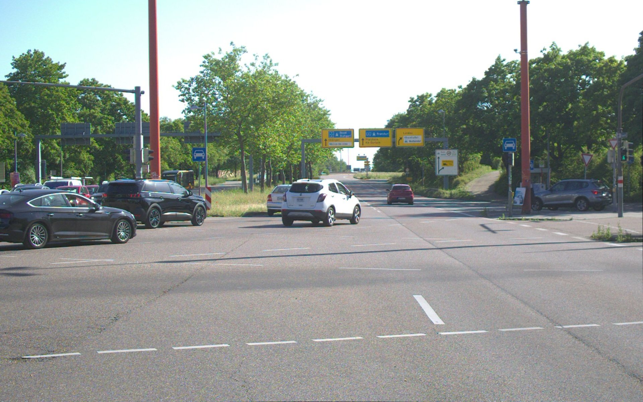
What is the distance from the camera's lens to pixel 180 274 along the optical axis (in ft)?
62.1

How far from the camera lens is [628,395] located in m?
8.55

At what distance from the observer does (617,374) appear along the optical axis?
9494mm

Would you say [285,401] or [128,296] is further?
[128,296]

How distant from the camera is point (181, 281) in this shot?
17655 millimetres

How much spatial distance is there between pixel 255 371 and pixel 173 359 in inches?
36.2

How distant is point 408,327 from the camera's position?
1233 centimetres

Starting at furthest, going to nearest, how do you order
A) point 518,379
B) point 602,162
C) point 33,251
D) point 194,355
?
point 602,162 > point 33,251 > point 194,355 > point 518,379

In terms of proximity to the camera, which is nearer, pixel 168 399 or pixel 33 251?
pixel 168 399

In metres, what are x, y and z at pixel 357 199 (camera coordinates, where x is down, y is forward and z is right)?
(0.08, 41.28, 1.38)

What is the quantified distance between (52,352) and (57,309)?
3.27 metres

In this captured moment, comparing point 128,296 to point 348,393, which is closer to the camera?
point 348,393

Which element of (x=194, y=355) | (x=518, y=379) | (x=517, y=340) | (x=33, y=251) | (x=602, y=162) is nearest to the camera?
(x=518, y=379)

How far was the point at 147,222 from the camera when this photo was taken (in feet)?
123

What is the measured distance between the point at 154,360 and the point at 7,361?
1.32 metres

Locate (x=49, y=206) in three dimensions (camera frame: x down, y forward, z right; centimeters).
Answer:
(22, 2681, -630)

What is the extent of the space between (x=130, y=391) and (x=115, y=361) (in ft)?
4.56

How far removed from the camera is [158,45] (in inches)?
1886

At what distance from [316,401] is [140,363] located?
2183mm

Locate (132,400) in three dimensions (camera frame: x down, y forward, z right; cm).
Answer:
(146, 829, -135)

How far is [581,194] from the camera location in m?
59.9

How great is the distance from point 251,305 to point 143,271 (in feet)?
18.8

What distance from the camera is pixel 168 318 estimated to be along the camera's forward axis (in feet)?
42.5
